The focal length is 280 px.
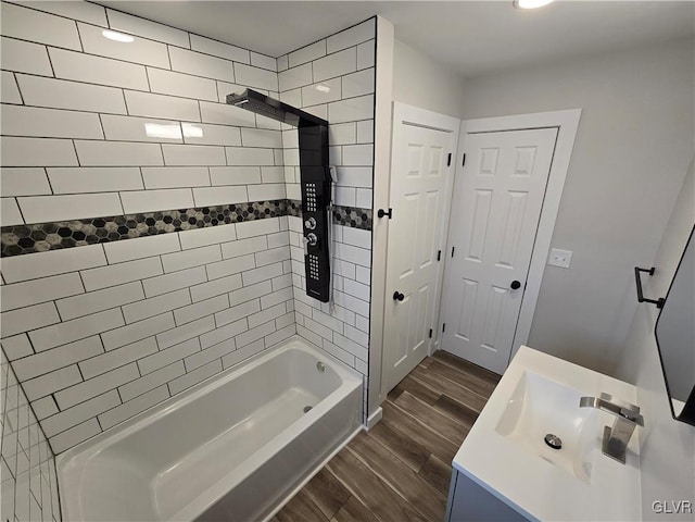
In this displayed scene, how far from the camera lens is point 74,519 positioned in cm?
104

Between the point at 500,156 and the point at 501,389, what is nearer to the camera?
the point at 501,389

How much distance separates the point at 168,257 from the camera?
54.7 inches

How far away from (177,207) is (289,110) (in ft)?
2.37

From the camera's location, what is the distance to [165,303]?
1.42m

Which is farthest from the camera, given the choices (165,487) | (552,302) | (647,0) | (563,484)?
(552,302)

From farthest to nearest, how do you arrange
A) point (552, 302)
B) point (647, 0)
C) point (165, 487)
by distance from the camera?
point (552, 302)
point (165, 487)
point (647, 0)

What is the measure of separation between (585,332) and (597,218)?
28.7 inches

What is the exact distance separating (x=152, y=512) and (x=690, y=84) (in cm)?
326

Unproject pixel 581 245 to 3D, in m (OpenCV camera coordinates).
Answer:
(1.44, -0.10, 1.70)

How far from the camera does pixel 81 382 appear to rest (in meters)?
1.24

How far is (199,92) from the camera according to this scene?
1.36 metres

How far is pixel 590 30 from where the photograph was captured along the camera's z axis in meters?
1.23

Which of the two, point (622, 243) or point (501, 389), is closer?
point (501, 389)

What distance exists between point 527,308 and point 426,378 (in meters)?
0.94

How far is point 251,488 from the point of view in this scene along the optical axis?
1244 millimetres

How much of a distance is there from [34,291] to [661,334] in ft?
7.23

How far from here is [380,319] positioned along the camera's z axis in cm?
170

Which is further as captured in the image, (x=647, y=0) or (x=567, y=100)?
(x=567, y=100)

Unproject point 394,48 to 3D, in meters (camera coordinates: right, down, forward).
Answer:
(0.24, -1.08, 1.41)

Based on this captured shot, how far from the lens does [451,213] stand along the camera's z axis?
86.5 inches

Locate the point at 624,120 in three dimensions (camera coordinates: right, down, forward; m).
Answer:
(1.46, -0.74, 1.46)

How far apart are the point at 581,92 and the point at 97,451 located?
3092 millimetres
